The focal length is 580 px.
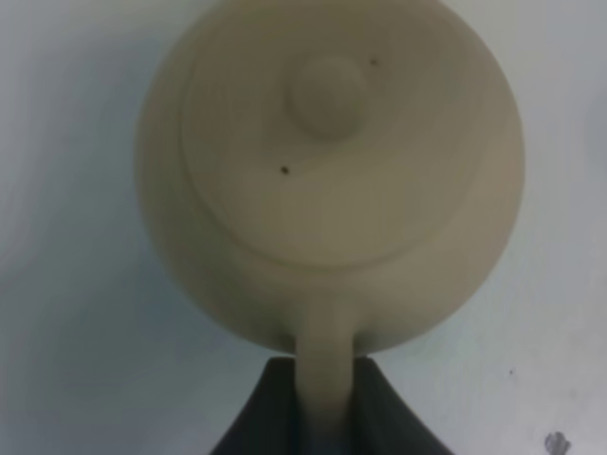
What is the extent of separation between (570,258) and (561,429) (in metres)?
0.055

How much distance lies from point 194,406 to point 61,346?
0.185 feet

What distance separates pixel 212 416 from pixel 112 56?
0.143 metres

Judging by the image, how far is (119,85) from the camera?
22.6 cm

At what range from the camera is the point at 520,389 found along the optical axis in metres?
0.190

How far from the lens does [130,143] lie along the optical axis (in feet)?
0.725

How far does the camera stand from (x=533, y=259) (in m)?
0.194

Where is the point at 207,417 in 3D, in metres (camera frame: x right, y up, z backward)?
(-0.033, -0.068, -0.205)

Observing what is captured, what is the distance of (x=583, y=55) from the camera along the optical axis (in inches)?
7.84

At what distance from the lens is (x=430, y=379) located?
0.195 metres

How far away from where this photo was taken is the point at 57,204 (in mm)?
224

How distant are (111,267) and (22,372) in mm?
52

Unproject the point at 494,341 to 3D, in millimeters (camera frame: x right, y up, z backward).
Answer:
(64, -39, -193)

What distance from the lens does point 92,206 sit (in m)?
0.222

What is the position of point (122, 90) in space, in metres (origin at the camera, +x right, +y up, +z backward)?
(-0.070, 0.052, -0.225)

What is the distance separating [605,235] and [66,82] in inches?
8.07

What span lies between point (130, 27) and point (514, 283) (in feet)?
0.565

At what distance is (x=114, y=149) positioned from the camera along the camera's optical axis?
22.3 centimetres
